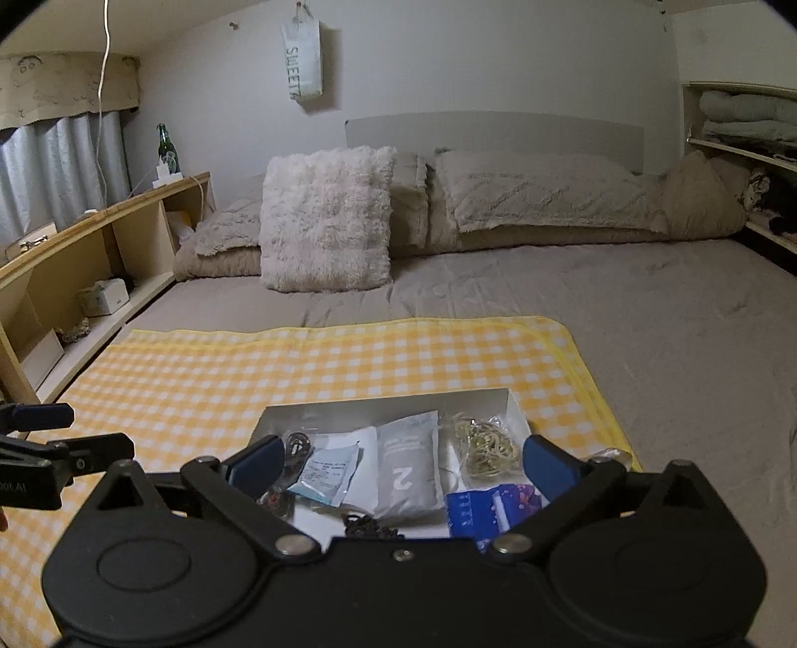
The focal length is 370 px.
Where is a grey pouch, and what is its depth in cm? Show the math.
Pixel: (409, 469)
Edges: (377, 468), (437, 464)
Apparent span = sqrt((437 - 377)^2 + (468 - 464)^2) = 60 px
True span ≈ 6.5 cm
Depth = focal length * true span / apparent span = 370 * 6.5 / 60 = 40.1 cm
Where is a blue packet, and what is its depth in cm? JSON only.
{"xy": [491, 508], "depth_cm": 29.6}
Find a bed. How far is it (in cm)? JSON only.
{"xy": [647, 309], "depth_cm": 64.1}
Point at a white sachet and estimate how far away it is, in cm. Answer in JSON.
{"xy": [327, 471], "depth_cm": 40.0}
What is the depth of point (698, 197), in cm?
88.5
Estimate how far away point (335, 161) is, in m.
0.824
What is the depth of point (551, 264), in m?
0.871
